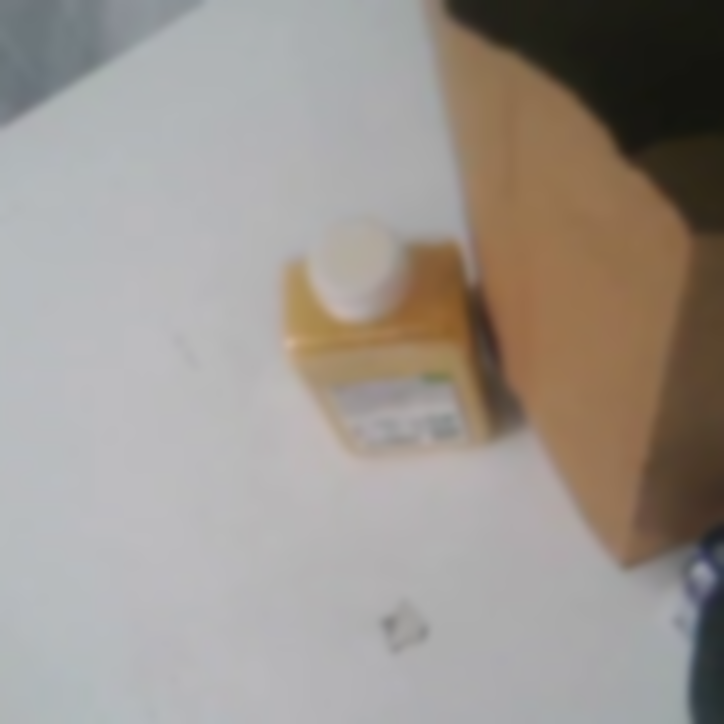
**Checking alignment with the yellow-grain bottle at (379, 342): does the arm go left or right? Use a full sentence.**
The yellow-grain bottle at (379, 342) is positioned to the gripper's right.

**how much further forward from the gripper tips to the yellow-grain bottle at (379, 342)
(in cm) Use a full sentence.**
In the gripper's forward direction, the gap from the tips to the yellow-grain bottle at (379, 342) measures 26.1 cm.

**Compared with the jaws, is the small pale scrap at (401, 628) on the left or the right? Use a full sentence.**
In this image, the small pale scrap at (401, 628) sits on the gripper's right.

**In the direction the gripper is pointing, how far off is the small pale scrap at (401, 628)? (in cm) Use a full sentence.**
Along the gripper's pointing direction, the small pale scrap at (401, 628) lies ahead of the fingertips by 28.2 cm.

